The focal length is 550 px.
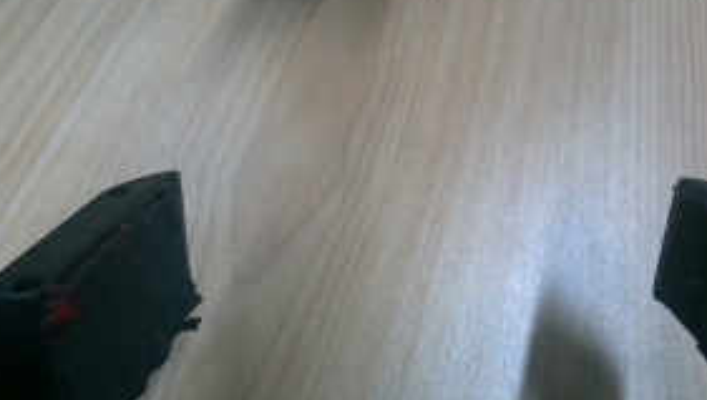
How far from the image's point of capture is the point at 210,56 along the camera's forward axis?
140 mm

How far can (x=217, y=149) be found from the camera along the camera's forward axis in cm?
12.7

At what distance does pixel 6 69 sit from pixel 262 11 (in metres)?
0.065

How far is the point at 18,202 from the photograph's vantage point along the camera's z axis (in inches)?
4.72

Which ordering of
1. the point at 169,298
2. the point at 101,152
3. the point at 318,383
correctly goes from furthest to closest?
the point at 101,152 → the point at 318,383 → the point at 169,298

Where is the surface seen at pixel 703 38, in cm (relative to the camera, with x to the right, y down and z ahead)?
(9.8, -4.5, 14.8)

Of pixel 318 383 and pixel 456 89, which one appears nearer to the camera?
pixel 318 383

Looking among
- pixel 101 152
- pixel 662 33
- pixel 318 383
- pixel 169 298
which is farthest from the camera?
pixel 662 33

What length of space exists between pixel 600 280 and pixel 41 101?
13.5 centimetres

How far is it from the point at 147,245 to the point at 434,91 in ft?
0.280

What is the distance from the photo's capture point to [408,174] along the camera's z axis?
0.126 m

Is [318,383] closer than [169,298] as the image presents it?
No

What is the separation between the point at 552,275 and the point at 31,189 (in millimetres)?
114

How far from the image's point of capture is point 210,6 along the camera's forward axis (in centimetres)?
14.8

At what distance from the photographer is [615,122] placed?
134 millimetres

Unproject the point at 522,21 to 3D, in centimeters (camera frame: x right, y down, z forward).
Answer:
(4.7, -5.0, 14.9)

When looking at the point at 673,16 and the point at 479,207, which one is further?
the point at 673,16

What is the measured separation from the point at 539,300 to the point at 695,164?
2.19 inches

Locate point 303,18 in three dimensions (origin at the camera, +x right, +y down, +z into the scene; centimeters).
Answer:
(-1.3, -4.9, 14.7)

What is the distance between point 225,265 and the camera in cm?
11.5

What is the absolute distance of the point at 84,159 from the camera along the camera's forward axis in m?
0.125

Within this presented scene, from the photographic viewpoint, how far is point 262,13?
0.147 meters

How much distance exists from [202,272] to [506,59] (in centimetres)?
9.3
